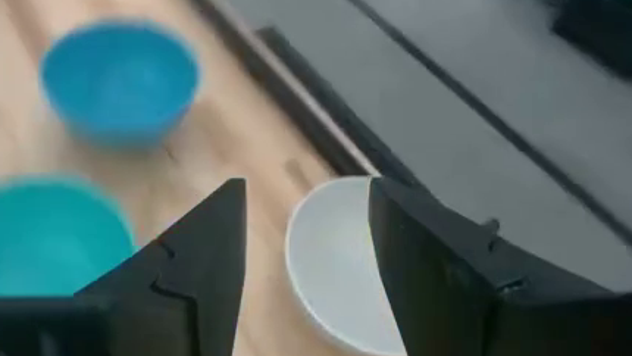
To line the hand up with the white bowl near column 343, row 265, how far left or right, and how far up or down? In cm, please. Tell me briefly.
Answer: I'd say 6.1 centimetres right and 22.2 centimetres down.
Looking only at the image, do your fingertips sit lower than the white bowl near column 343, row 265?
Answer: No.
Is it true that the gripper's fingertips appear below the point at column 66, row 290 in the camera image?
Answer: No.
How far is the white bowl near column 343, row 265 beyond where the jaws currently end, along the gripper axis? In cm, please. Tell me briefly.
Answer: Something like 25.5 centimetres.
